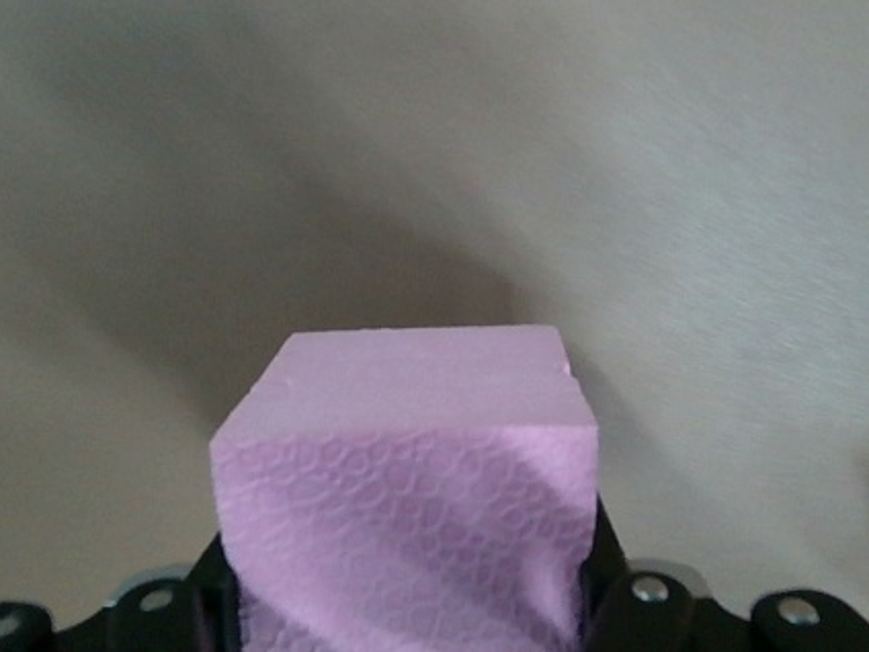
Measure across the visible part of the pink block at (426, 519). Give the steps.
Actual size ~ 5.6 cm
Endpoints: (220, 519), (593, 519)
Apparent size = 593 - 220 = 373 px
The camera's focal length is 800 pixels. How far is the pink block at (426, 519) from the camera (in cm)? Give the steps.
Depth = focal length * actual size / apparent size = 800 * 5.6 / 373 = 12.0 cm
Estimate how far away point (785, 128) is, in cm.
19.3
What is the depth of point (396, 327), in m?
0.20
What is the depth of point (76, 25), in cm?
19.4
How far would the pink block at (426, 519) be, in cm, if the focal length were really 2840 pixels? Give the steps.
Depth = focal length * actual size / apparent size = 2840 * 5.6 / 373 = 42.6 cm
